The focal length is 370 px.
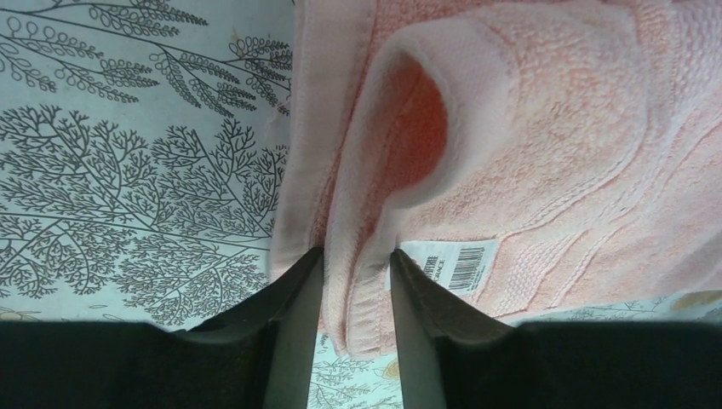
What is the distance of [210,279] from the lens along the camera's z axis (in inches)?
6.12

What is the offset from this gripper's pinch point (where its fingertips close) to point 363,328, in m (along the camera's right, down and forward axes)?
(0.003, 0.037, 0.022)

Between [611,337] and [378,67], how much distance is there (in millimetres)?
87

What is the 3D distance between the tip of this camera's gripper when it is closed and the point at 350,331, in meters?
0.042

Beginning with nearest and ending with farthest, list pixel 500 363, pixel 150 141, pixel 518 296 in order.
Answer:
pixel 500 363, pixel 150 141, pixel 518 296

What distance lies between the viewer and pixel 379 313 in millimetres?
169

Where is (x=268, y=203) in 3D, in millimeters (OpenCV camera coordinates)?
(-35, -2, 137)

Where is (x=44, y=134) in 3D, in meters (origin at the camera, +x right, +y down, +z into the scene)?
(-0.088, -0.020, 0.101)

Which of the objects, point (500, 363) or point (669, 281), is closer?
point (500, 363)

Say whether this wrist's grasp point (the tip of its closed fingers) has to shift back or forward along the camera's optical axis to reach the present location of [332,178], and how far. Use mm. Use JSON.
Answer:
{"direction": "back", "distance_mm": 25}

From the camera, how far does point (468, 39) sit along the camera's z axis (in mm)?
96

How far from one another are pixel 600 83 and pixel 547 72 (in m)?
0.023

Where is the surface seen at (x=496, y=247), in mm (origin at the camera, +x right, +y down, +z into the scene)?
(60, 18, 165)

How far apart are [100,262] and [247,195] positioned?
0.061m

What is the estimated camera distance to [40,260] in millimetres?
126

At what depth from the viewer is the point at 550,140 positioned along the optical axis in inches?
4.94

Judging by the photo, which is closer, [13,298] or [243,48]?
[243,48]

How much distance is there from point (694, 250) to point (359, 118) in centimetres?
23.6

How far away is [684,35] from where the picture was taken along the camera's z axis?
115 mm

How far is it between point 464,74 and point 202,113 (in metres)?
0.076

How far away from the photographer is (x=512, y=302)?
0.668 ft

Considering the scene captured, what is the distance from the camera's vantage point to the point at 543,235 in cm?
16.8

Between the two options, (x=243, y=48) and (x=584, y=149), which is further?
(x=584, y=149)

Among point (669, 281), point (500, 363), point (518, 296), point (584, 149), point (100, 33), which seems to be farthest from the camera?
point (669, 281)

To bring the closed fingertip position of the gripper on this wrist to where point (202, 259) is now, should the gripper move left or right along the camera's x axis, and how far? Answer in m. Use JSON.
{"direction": "left", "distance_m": 0.062}

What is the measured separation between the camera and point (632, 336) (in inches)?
1.32

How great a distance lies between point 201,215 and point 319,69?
0.069 m
